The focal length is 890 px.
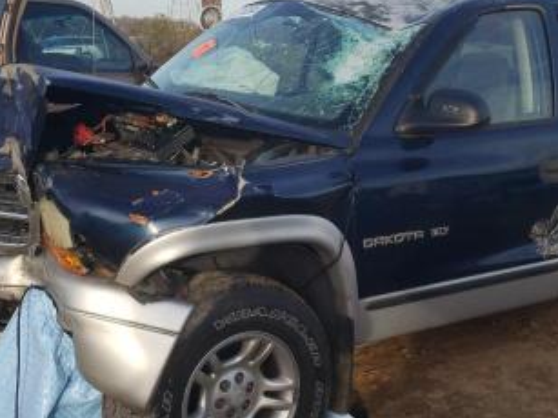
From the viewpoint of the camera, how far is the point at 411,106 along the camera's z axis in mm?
3593

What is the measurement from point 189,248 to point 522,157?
173 cm

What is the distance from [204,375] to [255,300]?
314 mm

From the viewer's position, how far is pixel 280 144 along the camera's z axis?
334cm

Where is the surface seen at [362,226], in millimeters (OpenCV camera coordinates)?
(325, 67, 3436)

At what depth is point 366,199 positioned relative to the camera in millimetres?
3434

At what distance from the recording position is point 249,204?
122 inches

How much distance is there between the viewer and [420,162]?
3.58m

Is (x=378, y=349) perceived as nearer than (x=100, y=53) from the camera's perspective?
Yes

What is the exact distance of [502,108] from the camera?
3989mm

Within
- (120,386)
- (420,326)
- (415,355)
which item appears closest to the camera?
(120,386)

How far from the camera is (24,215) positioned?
3260 millimetres

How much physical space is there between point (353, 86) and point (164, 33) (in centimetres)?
1684

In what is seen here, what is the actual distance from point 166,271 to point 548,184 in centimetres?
191

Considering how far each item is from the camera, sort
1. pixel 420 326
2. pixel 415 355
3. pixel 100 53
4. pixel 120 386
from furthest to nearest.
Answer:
1. pixel 100 53
2. pixel 415 355
3. pixel 420 326
4. pixel 120 386

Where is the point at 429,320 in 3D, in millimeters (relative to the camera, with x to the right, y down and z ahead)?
(649, 480, 3779)

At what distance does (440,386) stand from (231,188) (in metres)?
1.82

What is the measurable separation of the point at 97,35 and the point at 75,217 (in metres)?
4.29

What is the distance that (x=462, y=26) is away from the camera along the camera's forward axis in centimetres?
386

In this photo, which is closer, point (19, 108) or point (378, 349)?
point (19, 108)

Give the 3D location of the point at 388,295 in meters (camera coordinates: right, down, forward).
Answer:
(0.44, 0.35, 3.59)

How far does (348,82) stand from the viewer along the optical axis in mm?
3742
